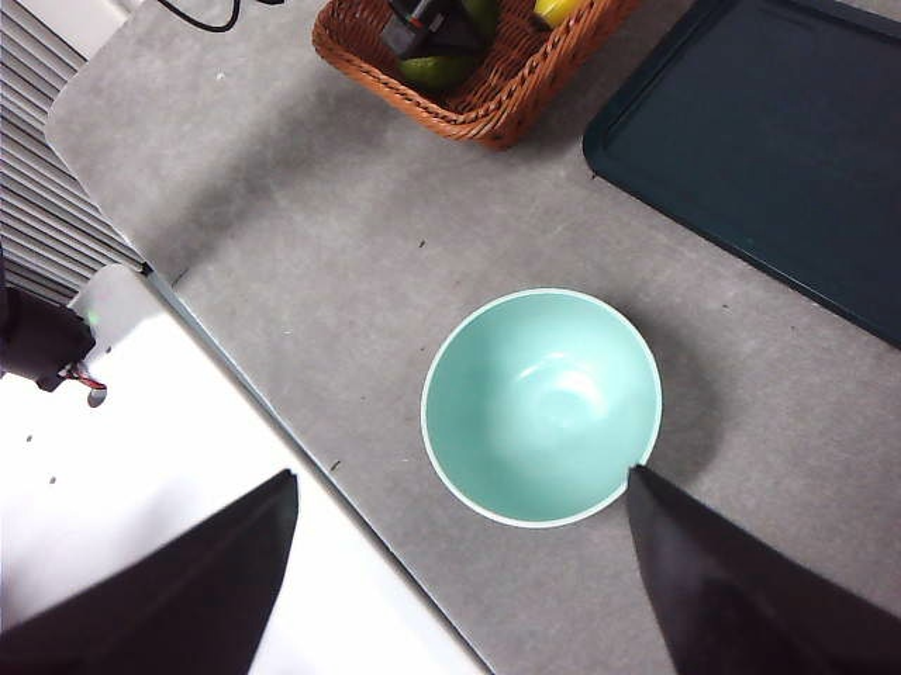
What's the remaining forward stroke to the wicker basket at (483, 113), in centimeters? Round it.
The wicker basket at (483, 113): 29 cm.

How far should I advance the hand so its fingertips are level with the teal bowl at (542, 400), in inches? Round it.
About 9 in.

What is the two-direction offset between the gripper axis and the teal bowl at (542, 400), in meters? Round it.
The in-plane displacement from the gripper axis to the teal bowl at (542, 400) amounts to 0.05 m right and 0.09 m down.

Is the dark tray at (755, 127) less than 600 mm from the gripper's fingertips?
yep

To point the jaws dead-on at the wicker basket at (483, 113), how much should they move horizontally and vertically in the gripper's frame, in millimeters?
The gripper should go 13 mm right and 59 mm up.

